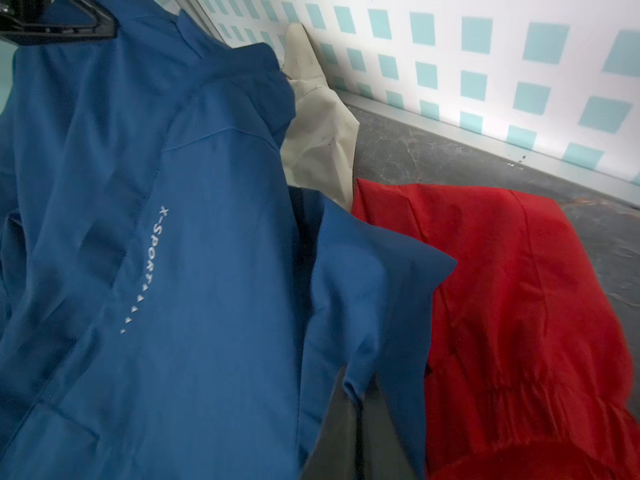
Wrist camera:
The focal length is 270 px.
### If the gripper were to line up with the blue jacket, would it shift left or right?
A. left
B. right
A. left

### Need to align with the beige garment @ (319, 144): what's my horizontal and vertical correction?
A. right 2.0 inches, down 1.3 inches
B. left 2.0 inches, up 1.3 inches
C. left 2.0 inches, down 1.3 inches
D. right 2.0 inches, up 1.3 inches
B. left 2.0 inches, up 1.3 inches

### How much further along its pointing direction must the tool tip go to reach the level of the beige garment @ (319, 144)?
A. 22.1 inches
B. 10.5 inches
B. 10.5 inches

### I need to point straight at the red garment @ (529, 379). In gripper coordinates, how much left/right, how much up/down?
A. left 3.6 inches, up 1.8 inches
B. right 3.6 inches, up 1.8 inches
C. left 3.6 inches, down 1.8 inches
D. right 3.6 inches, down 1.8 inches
D. right 3.6 inches, down 1.8 inches

